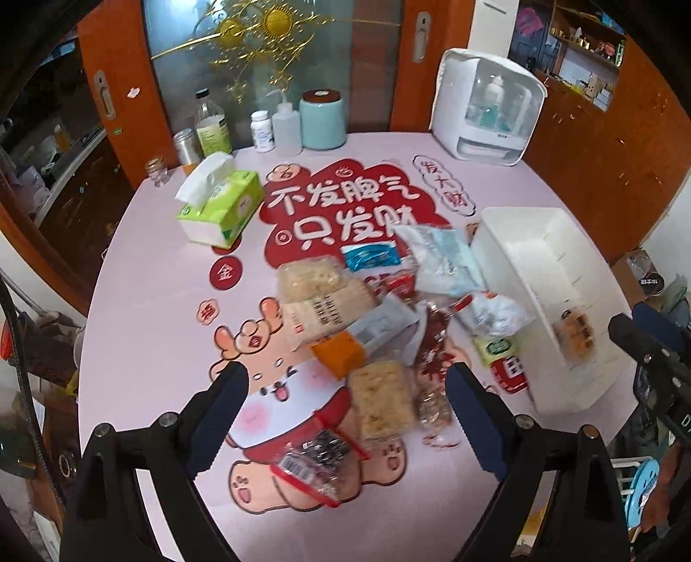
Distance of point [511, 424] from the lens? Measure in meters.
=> 0.065 meters.
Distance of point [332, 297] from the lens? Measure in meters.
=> 0.340 meters.
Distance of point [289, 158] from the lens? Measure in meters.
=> 0.541 meters.
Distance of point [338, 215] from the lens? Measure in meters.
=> 0.441 meters.
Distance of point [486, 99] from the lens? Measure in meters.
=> 0.437 meters.
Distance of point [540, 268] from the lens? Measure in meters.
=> 0.399 meters.
